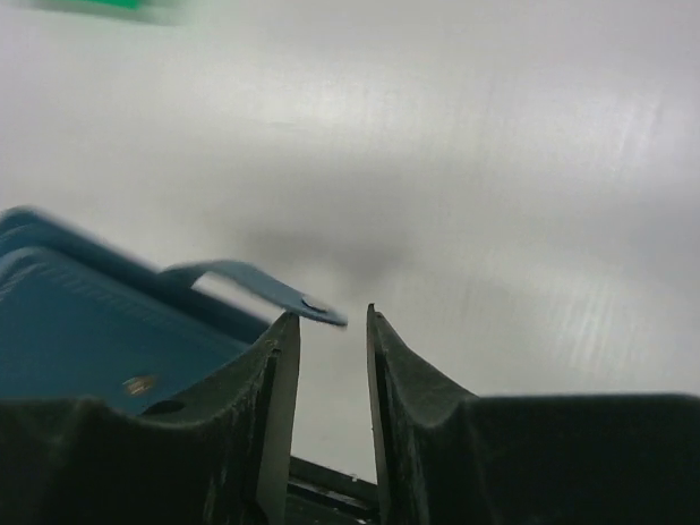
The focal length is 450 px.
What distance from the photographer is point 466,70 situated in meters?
0.241

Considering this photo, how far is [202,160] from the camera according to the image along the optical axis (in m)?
0.302

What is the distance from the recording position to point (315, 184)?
11.01 inches

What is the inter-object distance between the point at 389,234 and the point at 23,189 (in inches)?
11.97

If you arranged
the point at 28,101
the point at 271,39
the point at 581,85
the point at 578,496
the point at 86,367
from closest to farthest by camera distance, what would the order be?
the point at 578,496 < the point at 86,367 < the point at 581,85 < the point at 271,39 < the point at 28,101

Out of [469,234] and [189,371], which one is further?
[469,234]

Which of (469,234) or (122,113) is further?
(122,113)

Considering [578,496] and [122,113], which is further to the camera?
[122,113]

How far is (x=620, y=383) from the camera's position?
0.808 feet

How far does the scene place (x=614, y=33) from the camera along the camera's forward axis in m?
0.217

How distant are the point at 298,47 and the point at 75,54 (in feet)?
0.575

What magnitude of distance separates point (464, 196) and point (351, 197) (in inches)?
2.67

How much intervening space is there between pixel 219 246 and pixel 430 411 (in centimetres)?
26.4

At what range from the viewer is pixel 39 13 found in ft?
1.048

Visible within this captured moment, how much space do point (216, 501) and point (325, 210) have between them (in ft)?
0.754

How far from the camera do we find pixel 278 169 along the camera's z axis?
0.286m

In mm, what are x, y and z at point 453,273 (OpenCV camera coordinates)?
(61, 7, 264)

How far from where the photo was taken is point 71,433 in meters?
0.033

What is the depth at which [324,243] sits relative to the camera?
285mm

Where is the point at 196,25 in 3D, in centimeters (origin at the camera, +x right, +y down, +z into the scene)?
(-9.9, -15.2, 28.4)

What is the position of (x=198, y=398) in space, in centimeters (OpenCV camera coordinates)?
(-2.8, 2.5, 8.2)

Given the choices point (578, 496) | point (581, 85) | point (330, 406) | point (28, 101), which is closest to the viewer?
point (578, 496)
